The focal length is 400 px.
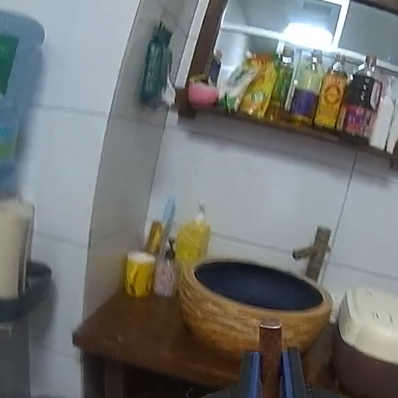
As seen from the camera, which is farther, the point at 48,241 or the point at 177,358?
the point at 48,241

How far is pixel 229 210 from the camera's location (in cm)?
122.8

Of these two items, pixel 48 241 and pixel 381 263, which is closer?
pixel 48 241

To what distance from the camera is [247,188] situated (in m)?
1.21

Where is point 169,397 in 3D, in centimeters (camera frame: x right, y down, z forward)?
(-8.9, 48.7, 89.8)

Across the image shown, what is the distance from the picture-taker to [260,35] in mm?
1160

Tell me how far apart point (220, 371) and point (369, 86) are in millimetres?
845

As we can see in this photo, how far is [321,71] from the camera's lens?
1064 mm

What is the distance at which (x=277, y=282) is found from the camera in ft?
3.59

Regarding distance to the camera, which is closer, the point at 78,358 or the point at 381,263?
the point at 78,358

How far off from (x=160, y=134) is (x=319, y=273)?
642 millimetres

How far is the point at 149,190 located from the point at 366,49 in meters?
0.81

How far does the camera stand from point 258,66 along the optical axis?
1.09m

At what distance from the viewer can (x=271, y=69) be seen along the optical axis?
1.08m

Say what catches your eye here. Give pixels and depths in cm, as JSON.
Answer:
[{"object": "brown wooden stick", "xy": [270, 374], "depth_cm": 10.6}]

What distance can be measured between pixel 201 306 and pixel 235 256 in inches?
15.74

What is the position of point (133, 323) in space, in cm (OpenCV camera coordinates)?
(-17.1, 30.5, 94.7)

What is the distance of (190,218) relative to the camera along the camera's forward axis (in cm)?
125.1
